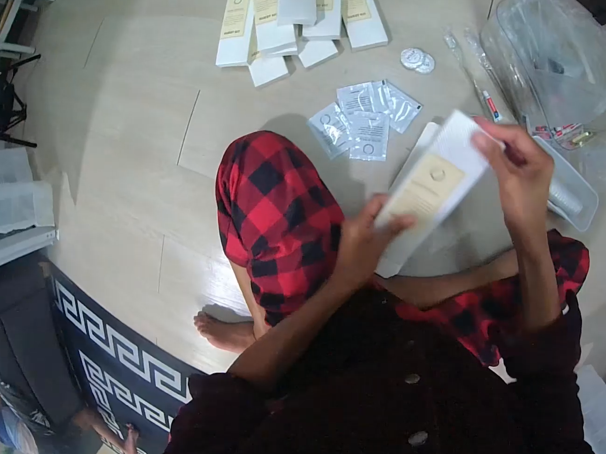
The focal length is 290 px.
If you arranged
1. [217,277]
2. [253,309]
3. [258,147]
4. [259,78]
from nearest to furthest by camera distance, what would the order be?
[258,147]
[259,78]
[253,309]
[217,277]

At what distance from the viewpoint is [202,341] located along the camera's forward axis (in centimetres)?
61.5

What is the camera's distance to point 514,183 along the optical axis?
0.200m

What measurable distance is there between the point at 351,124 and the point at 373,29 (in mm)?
172

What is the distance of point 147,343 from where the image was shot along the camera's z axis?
25.78 inches

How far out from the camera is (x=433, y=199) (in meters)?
0.274

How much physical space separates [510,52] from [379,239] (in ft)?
1.226

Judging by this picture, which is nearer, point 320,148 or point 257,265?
point 257,265

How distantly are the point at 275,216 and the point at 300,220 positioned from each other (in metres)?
0.033

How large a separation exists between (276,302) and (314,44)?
40.9 cm

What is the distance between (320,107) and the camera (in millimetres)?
442

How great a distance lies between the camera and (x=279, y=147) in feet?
1.305

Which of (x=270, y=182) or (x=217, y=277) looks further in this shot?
(x=217, y=277)

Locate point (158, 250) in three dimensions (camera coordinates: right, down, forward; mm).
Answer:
(-321, 54, 574)

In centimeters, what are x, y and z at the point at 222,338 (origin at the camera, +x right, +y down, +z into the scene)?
(-16.1, 21.4, 50.9)

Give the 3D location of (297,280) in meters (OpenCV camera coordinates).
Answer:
(-0.008, 0.071, 0.379)

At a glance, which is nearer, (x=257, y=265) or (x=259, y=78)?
(x=257, y=265)

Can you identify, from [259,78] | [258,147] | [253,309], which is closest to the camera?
[258,147]

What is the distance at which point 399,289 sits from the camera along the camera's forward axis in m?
0.454

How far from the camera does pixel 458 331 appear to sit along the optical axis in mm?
382

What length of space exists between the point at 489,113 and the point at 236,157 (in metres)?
0.418

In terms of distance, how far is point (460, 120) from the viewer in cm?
21.8

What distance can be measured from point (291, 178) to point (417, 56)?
0.291 metres
